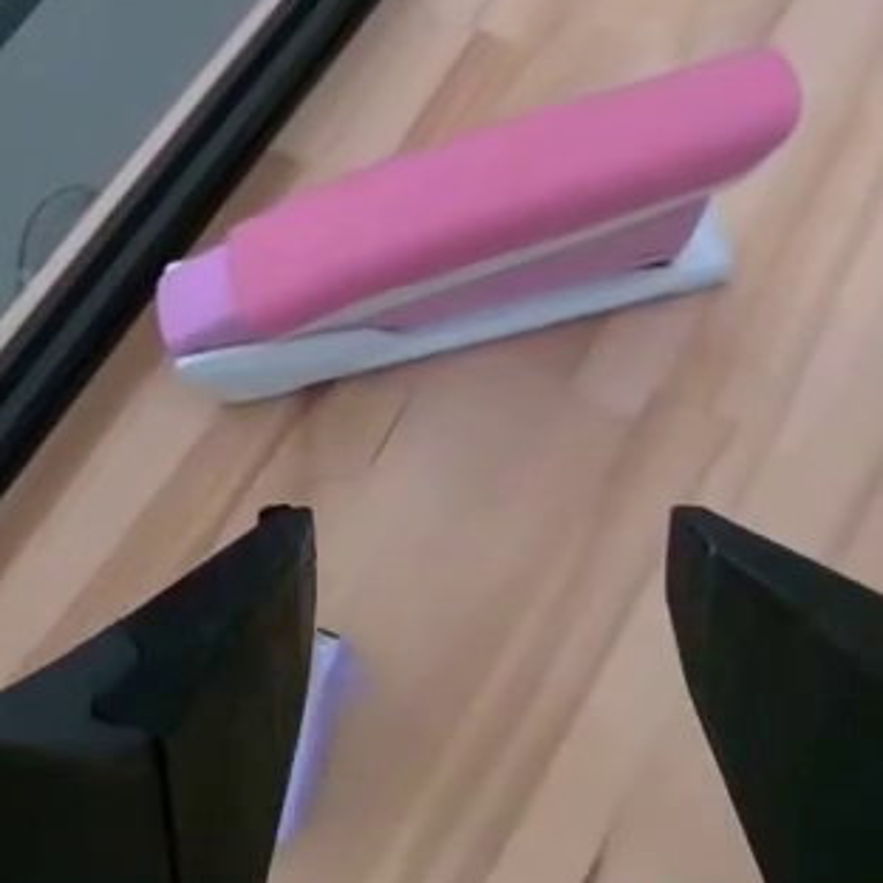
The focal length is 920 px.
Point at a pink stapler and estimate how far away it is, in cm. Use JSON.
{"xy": [516, 230], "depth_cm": 22.5}
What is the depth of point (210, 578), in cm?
8.4
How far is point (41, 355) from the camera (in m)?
0.28
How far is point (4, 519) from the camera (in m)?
0.28
